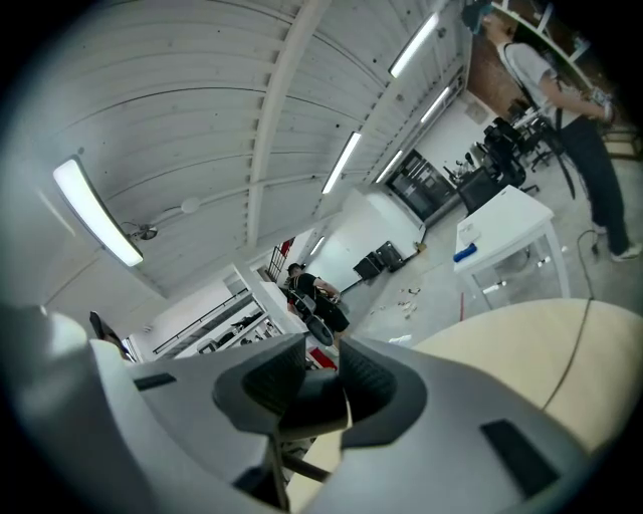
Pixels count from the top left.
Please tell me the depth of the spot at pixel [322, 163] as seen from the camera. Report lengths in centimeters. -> 254.9 centimeters.
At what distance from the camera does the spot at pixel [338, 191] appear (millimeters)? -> 3887 millimeters.
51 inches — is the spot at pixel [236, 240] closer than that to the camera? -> No.
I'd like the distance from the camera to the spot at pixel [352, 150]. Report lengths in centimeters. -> 202.5 centimeters.
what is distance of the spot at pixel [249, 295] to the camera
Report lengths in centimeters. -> 224.3 centimeters.
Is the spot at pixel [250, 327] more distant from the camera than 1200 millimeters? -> Yes.
